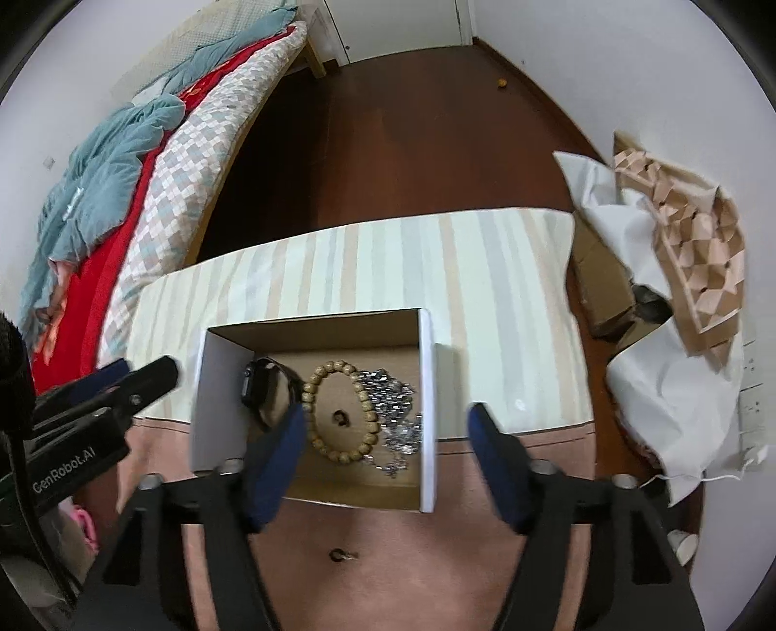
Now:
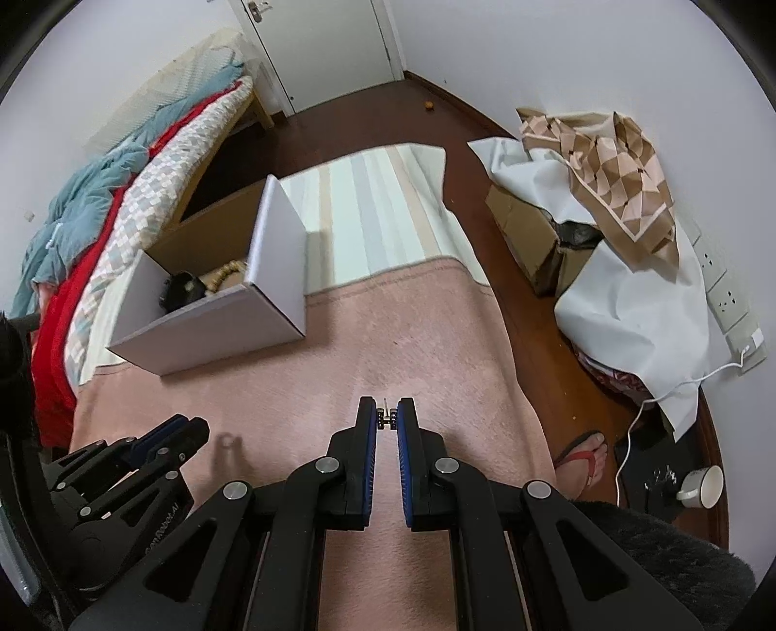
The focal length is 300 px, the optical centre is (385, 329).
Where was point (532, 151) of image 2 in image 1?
[625, 191]
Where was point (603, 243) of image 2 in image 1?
[670, 320]
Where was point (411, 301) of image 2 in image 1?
hidden
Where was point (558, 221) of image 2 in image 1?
[636, 283]
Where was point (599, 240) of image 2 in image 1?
[667, 313]
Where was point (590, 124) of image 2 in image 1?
[689, 182]
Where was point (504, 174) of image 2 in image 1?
[594, 213]
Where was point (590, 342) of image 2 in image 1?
[630, 408]
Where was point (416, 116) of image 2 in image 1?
[488, 93]
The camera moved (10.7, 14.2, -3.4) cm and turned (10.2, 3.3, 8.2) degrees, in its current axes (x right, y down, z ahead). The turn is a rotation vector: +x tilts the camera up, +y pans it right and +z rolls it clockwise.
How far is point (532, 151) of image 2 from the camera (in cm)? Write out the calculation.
In image 1: (625, 191)
Lens distortion: too large to triangulate
Depth ≈ 57.2 cm
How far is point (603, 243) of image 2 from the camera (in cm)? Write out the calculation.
In image 1: (670, 320)
Lens distortion: too large to triangulate
Depth ≈ 44.5 cm
